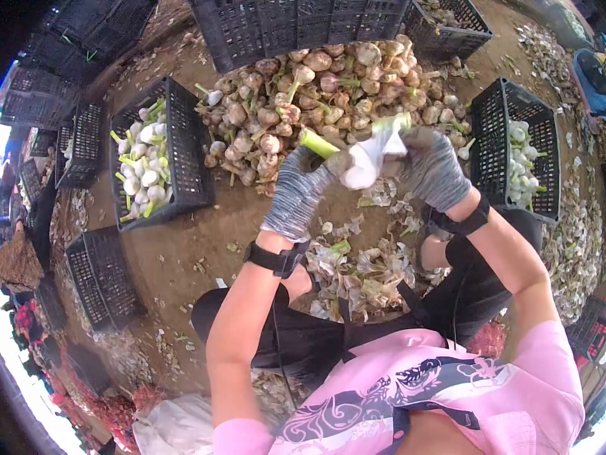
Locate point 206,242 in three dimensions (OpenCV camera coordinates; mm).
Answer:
(-352, 54, 795)

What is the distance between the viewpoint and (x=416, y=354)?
0.905 feet

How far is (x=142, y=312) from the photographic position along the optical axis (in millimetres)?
934

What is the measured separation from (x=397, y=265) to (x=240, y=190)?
576 mm

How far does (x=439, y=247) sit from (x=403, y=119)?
51.3cm

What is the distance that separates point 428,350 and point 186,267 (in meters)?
0.84

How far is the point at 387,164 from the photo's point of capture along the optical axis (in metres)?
0.25

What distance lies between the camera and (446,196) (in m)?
0.24

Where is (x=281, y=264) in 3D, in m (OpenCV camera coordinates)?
(-0.027, 0.046, 0.288)

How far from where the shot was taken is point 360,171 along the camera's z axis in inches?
10.17

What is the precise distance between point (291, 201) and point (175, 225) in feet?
2.41

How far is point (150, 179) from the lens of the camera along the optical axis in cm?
57.6

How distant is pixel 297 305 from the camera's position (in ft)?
2.43

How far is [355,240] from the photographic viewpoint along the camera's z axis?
738 millimetres

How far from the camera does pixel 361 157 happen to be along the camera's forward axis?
0.26 metres

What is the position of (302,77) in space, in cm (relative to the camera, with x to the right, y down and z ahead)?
(-1.0, -36.0, 47.5)
